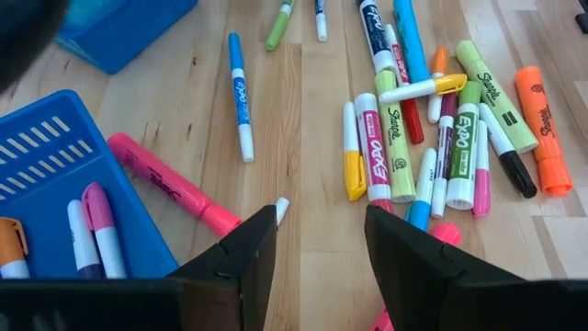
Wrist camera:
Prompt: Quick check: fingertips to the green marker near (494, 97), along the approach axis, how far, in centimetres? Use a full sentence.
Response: Looking down the gripper's axis, the fingertips are behind the green marker near (494, 97) by 16.3 cm.

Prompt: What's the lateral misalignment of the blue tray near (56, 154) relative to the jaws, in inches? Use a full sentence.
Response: The TCP must translate sideways to align with the blue tray near (56, 154), by 7.2 in left.

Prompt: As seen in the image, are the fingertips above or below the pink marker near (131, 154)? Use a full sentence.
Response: The fingertips appear below the pink marker near (131, 154) in the image.

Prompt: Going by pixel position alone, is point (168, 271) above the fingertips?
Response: No.

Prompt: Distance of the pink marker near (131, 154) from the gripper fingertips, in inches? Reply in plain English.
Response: Straight-line range from the fingertips to the pink marker near (131, 154): 6.8 in.

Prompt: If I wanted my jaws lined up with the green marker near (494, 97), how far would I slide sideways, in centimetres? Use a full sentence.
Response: To line the gripper up with the green marker near (494, 97), it needs to move 16.0 cm right.

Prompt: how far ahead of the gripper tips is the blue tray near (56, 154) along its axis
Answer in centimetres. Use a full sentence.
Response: In the gripper's forward direction, the gap from the tips to the blue tray near (56, 154) measures 10.6 cm.

